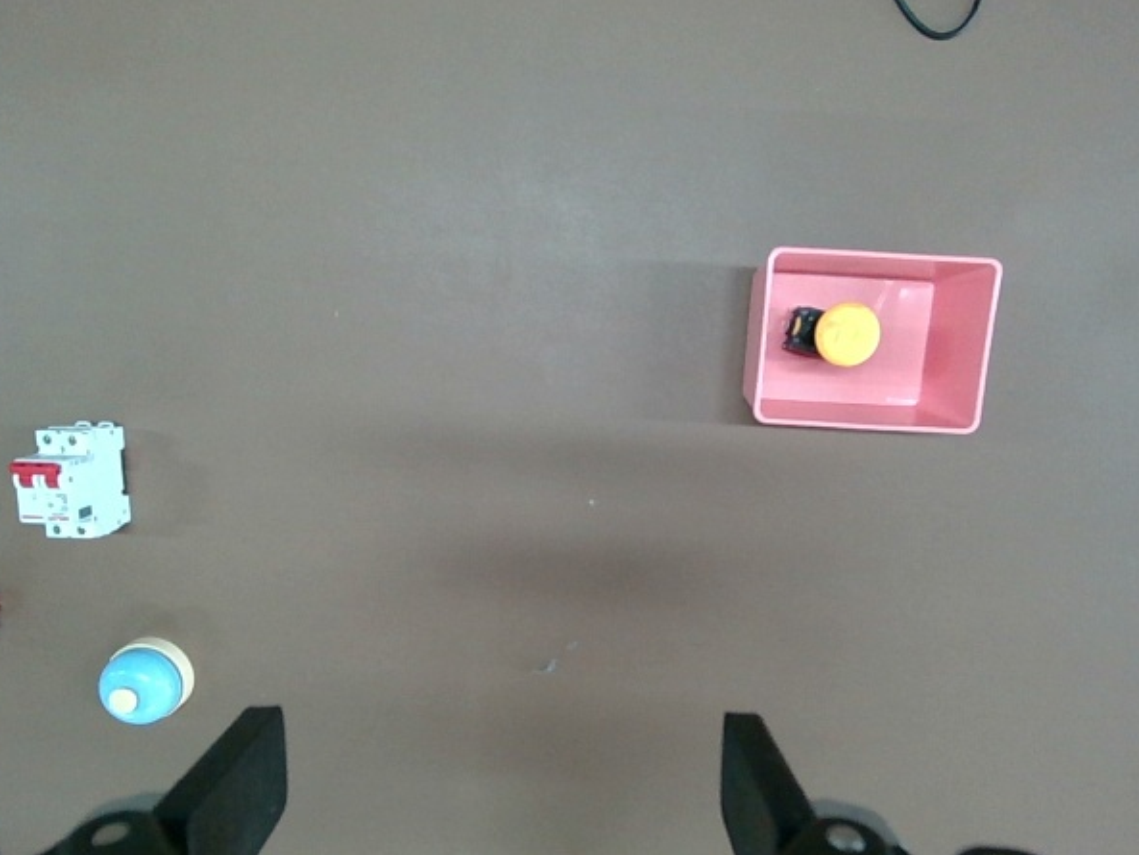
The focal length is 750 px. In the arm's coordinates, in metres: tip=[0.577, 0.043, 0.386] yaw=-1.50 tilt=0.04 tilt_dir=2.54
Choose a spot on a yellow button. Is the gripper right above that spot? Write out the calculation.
Yellow button: at (848, 331)
Going straight down, the gripper lands at: (554, 461)
Error right in the image: about 0.181 m
Error up in the image: about 0.090 m
Image right, in the arm's axes = (cos(yaw), sin(yaw)) = (cos(-1.50), sin(-1.50)) = (0.071, -0.997)
Image up, in the arm's axes = (-sin(yaw), cos(yaw)) = (0.997, 0.071)
Move = error right * image right + error up * image up = 0.181 * (0.071, -0.997) + 0.090 * (0.997, 0.071) = (0.103, -0.174) m
Goal = tip + move = (0.577, 0.043) + (0.103, -0.174) = (0.680, -0.131) m
Length of the move = sqrt(0.103^2 + (-0.174)^2) = 0.202 m
Lined up (within 0.02 m)? 0.202 >= 0.02, so no
